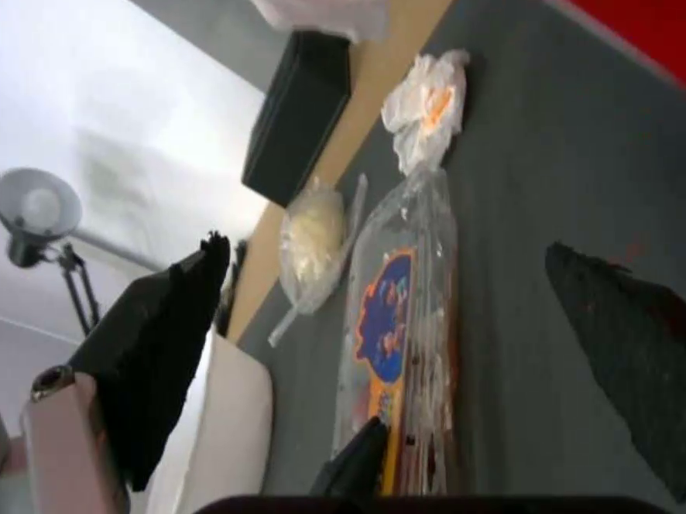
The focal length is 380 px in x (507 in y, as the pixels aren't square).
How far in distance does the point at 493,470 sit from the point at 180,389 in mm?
162

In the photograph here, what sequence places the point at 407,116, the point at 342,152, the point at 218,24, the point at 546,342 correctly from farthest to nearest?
the point at 218,24 → the point at 342,152 → the point at 407,116 → the point at 546,342

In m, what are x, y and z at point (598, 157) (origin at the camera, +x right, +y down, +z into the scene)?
(0.129, -0.038, 0.183)

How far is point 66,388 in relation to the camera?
2.71 inches

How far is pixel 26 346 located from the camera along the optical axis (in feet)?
3.778

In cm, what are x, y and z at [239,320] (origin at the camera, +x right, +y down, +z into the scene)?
(-21.7, 9.9, 79.6)

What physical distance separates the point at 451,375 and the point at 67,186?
0.839 metres

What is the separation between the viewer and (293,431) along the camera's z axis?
39.6cm

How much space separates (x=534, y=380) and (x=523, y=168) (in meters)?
0.098

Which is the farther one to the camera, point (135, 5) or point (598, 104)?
point (135, 5)

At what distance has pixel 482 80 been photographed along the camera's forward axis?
28.3 centimetres

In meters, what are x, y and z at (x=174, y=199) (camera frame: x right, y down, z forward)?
(-0.409, -0.106, 0.920)

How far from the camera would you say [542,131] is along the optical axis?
0.219m

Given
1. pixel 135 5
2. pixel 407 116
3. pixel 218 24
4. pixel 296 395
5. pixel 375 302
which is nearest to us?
pixel 375 302

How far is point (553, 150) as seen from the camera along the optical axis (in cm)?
20.9

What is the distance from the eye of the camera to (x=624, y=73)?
0.600 feet

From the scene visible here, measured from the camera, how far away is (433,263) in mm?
230

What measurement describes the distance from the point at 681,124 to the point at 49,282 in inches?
52.75

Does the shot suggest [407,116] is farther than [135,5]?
No

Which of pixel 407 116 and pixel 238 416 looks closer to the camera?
pixel 407 116

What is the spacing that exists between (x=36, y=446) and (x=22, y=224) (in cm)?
82.5

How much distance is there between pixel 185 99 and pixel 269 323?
0.403 meters

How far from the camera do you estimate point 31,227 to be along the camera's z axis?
695 mm
